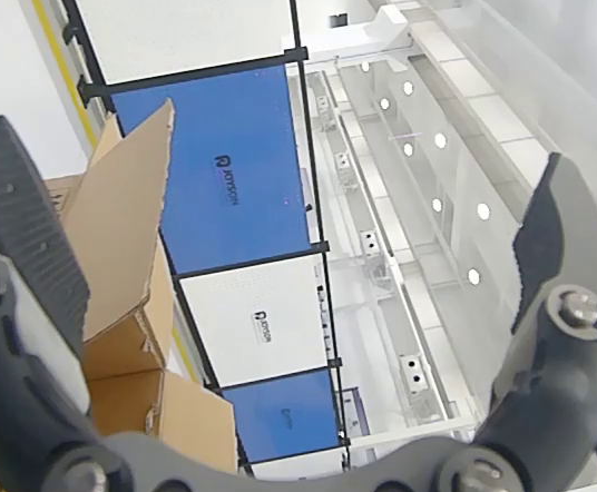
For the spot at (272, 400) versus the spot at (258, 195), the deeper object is the spot at (272, 400).
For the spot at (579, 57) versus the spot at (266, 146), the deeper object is the spot at (579, 57).
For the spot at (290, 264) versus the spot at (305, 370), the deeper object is the spot at (305, 370).
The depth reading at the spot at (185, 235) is 3.53 meters.
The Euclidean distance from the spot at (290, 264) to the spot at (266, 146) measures 1.06 meters.
